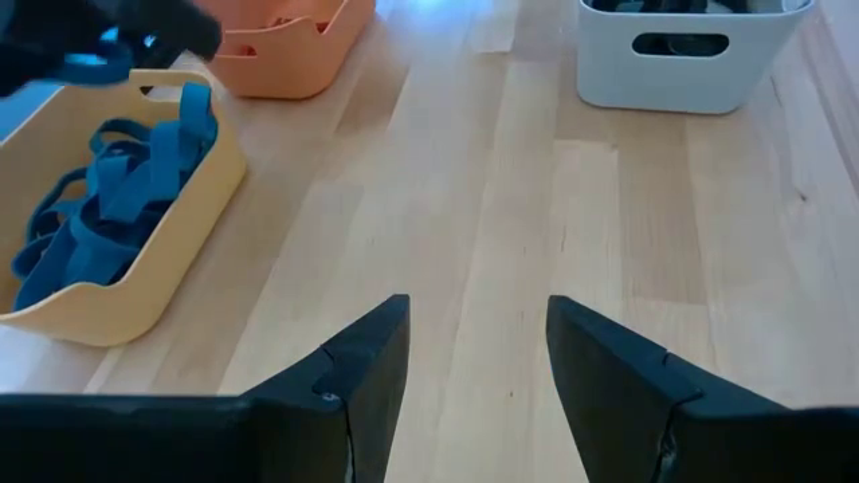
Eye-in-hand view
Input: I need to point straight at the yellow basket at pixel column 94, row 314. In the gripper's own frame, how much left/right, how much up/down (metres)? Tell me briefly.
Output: Move 0.207 metres left and 0.067 metres down.
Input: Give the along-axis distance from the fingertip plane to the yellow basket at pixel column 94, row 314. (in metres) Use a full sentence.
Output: To be level with the yellow basket at pixel column 94, row 314, the gripper must still advance 0.124 metres.
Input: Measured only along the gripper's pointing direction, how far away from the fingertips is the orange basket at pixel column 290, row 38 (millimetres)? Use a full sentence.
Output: Projected onto the approach axis, the distance from the fingertips to the orange basket at pixel column 290, row 38 comes to 295 millimetres.
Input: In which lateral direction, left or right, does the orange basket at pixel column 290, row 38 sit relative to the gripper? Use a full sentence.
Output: Horizontally, the orange basket at pixel column 290, row 38 is offset from the gripper to the left.
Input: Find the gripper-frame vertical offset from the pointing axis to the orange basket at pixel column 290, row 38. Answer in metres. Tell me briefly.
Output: Go 0.095 metres up.
